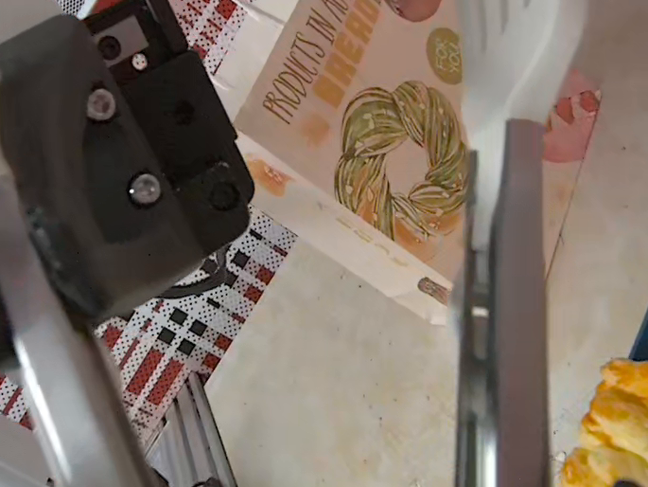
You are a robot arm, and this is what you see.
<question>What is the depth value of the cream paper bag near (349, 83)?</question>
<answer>~40.5 centimeters</answer>
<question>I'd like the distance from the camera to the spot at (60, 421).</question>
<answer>~8.6 centimeters</answer>
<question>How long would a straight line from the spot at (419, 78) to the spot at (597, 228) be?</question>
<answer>~17.2 centimeters</answer>
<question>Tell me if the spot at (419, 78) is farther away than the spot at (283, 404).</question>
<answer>No</answer>
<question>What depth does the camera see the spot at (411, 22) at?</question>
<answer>~43.4 centimeters</answer>
